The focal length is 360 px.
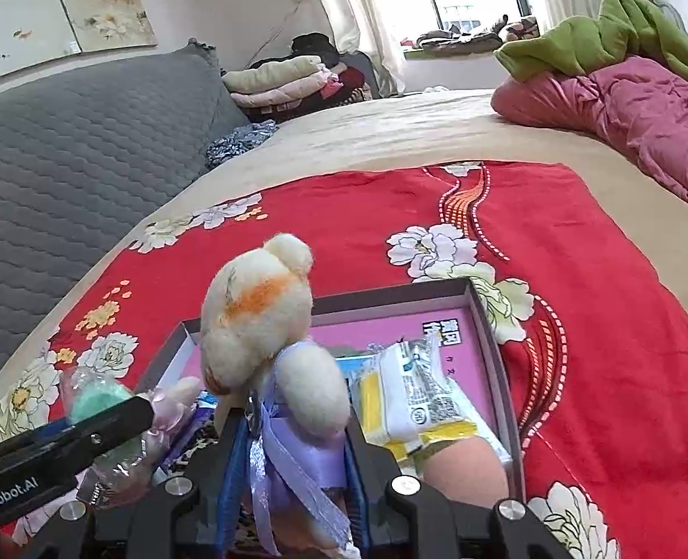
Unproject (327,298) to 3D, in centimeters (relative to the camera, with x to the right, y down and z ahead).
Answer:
(-1.5, 1.8, 32.7)

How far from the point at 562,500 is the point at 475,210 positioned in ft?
1.175

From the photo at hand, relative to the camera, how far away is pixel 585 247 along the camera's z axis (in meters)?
0.330

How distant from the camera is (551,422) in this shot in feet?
0.639

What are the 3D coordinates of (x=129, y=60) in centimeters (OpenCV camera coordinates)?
(-79.3, -91.9, 103.0)

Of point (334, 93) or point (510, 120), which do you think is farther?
point (334, 93)

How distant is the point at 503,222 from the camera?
1.311 feet

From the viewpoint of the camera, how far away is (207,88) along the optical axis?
54.43 inches

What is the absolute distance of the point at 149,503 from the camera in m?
0.057

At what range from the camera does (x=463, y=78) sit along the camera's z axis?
89.45 inches

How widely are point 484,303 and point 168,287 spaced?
0.414 metres

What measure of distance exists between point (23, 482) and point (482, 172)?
61.1 cm

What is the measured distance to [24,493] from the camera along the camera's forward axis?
6.5 centimetres

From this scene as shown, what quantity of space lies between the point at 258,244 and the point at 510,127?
72.4 centimetres

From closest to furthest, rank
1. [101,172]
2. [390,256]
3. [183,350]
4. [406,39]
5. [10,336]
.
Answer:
[183,350]
[390,256]
[10,336]
[101,172]
[406,39]

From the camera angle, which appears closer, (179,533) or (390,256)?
(179,533)

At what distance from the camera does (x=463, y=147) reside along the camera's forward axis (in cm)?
69.9

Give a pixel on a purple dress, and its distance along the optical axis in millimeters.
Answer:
(307, 454), 86 millimeters
